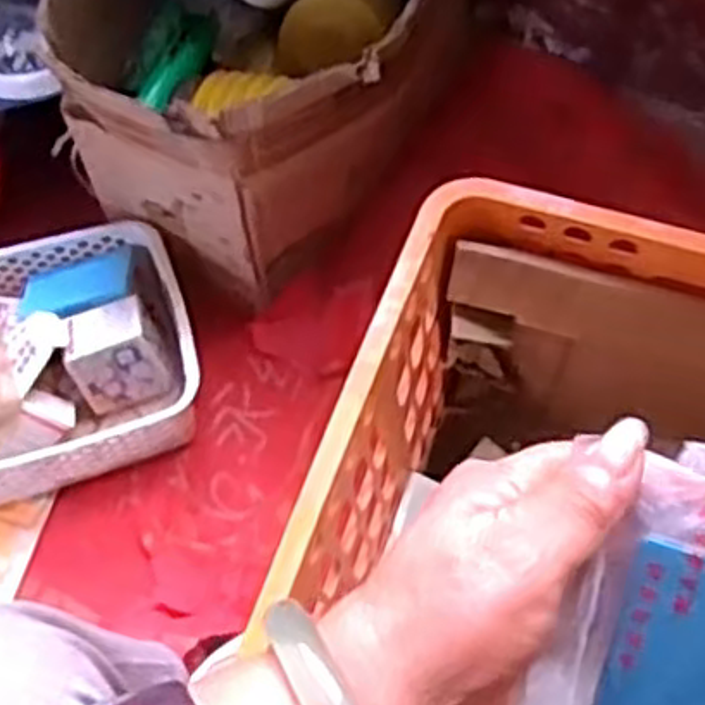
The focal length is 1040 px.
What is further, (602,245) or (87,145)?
(87,145)

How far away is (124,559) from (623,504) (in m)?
0.615

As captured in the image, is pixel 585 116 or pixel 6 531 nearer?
pixel 6 531

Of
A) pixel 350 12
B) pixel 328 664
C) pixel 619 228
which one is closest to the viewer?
pixel 328 664

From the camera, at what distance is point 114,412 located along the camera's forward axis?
0.879 metres

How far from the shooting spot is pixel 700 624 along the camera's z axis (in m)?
0.314

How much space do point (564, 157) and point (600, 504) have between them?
2.622ft

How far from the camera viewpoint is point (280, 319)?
0.935 metres

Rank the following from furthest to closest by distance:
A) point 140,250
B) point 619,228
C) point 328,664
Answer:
point 140,250 → point 619,228 → point 328,664

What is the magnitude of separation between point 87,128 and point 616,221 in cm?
43.2

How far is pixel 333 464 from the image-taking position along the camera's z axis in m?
0.582

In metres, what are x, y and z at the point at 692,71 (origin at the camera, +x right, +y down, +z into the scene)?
(0.320, -0.265, 0.956)

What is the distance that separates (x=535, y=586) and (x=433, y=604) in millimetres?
28

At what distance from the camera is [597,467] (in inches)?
12.35

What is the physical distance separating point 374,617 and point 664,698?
0.092 meters

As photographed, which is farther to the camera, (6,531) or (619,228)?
(6,531)

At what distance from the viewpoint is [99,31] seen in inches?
33.10

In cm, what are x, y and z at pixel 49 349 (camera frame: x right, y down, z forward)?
(-23.8, -0.4, 83.5)

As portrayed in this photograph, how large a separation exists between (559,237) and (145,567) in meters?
0.432

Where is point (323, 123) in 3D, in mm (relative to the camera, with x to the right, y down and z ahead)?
(-22, -170, 762)

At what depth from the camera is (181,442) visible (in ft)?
2.934

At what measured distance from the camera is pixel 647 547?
1.032 feet

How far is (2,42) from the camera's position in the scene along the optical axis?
880mm
